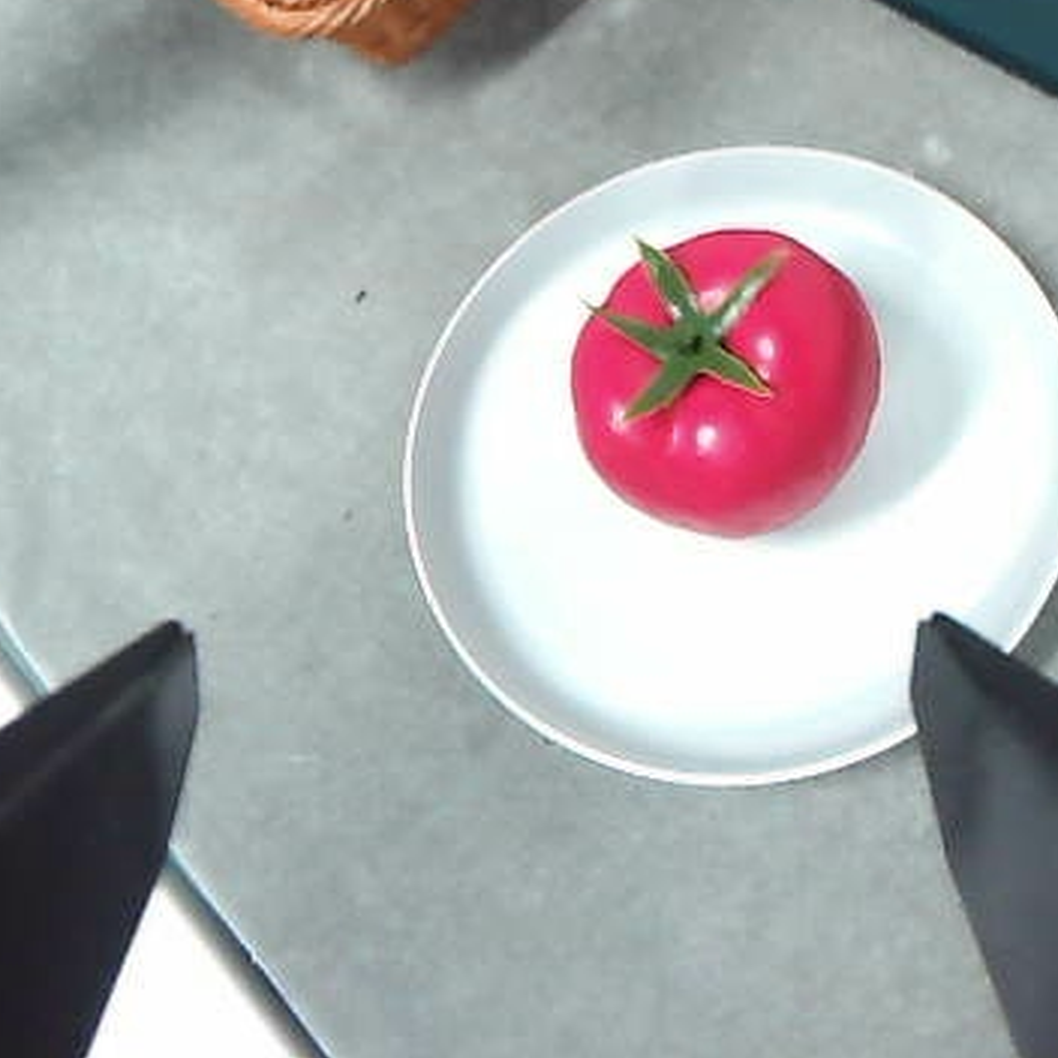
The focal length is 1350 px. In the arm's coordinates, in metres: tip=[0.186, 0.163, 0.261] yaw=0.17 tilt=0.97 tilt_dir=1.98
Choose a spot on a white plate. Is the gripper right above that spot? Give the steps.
White plate: pixel (671, 653)
Going straight down, the gripper lands at: (875, 983)
Offset right in the image ≈ -0.043 m
Offset up in the image ≈ 0.079 m
Image right, in the arm's axes = (cos(yaw), sin(yaw)) = (cos(0.17), sin(0.17)) = (0.986, 0.169)
Image up, in the arm's axes = (-sin(yaw), cos(yaw)) = (-0.169, 0.986)
Move = offset right × image right + offset up × image up = -0.043 × (0.986, 0.169) + 0.079 × (-0.169, 0.986) = (-0.056, 0.071) m
New position = tip + move = (0.186, 0.163) + (-0.056, 0.071) = (0.130, 0.234) m
Distance to move = √((-0.056)² + 0.071²) = 0.090 m
Lined up (within 0.02 m)? 0.090 ≥ 0.02, so no
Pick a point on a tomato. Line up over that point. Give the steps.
Tomato: pixel (725, 371)
Going straight down, the gripper lands at: (875, 983)
Offset right in the image ≈ -0.012 m
Offset up in the image ≈ 0.126 m
Image right, in the arm's axes = (cos(yaw), sin(yaw)) = (cos(0.17), sin(0.17)) = (0.986, 0.169)
Image up, in the arm's axes = (-sin(yaw), cos(yaw)) = (-0.169, 0.986)
Move = offset right × image right + offset up × image up = -0.012 × (0.986, 0.169) + 0.126 × (-0.169, 0.986) = (-0.033, 0.122) m
New position = tip + move = (0.186, 0.163) + (-0.033, 0.122) = (0.153, 0.285) m
Distance to move = √((-0.033)² + 0.122²) = 0.126 m
Already lined up (within 0.02 m)? 0.126 ≥ 0.02, so no
